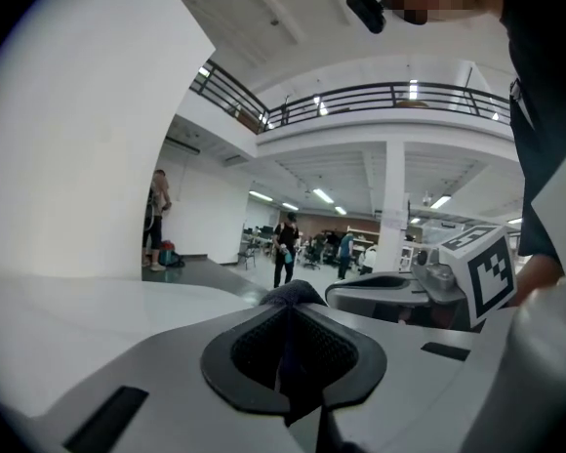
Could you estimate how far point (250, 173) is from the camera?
About 165.1in from the camera.
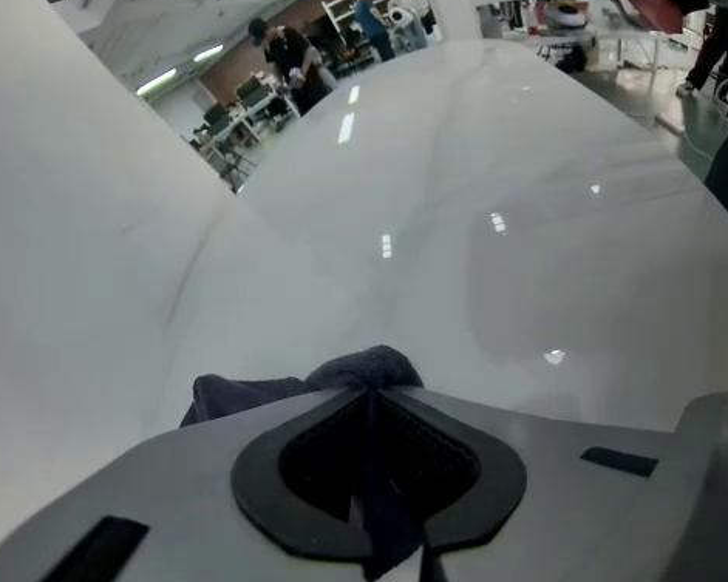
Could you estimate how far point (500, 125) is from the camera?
About 6.5in from the camera.
